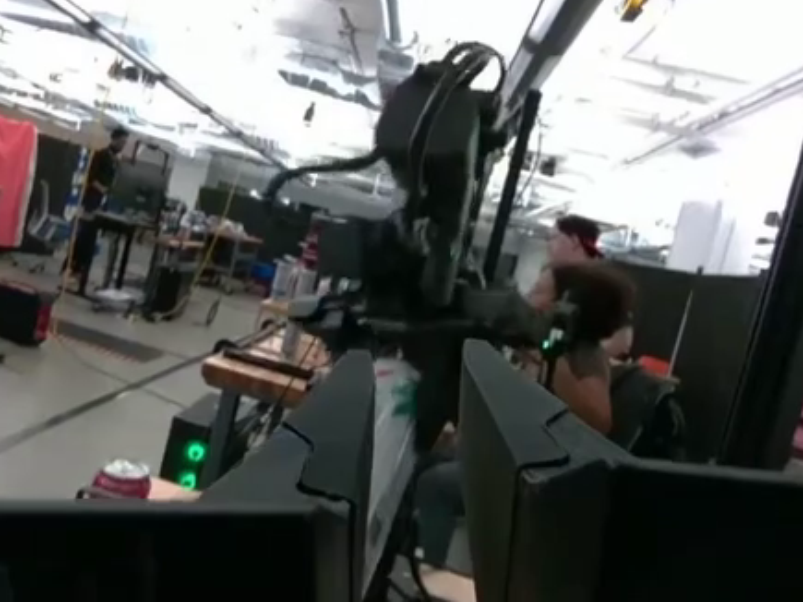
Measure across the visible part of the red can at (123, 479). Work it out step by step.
Actual size: about 6.1 cm
Edges: (96, 473), (150, 485)
Apparent size = sqrt((150 - 96)^2 + (485 - 473)^2) = 55 px
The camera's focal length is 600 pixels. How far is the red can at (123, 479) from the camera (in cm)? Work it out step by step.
Depth = focal length * actual size / apparent size = 600 * 6.1 / 55 = 66.5 cm
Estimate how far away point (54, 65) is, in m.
5.24
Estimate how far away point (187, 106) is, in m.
5.54
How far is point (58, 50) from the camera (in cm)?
522.9
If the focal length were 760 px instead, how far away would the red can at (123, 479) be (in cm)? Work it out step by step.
Depth = focal length * actual size / apparent size = 760 * 6.1 / 55 = 84.3 cm
